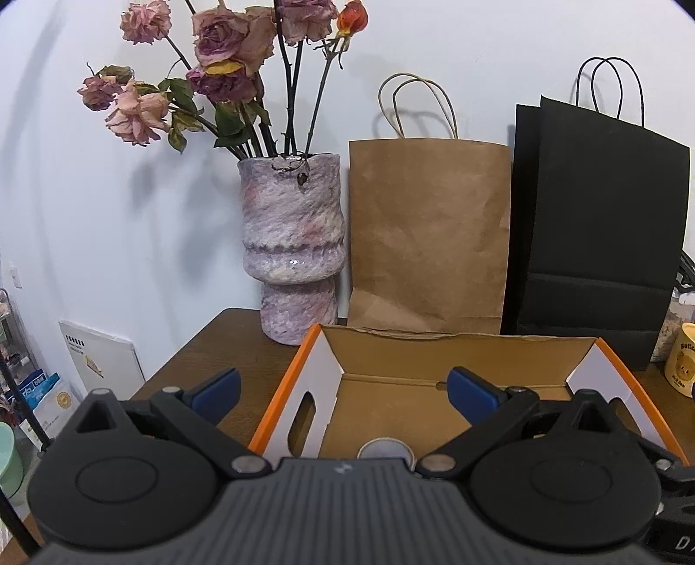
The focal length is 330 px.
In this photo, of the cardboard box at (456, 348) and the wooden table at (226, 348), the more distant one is the wooden table.
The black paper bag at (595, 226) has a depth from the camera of 28 cm.
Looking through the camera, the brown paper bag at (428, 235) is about 38 cm away.
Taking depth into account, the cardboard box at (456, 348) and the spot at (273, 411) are 20 cm apart.
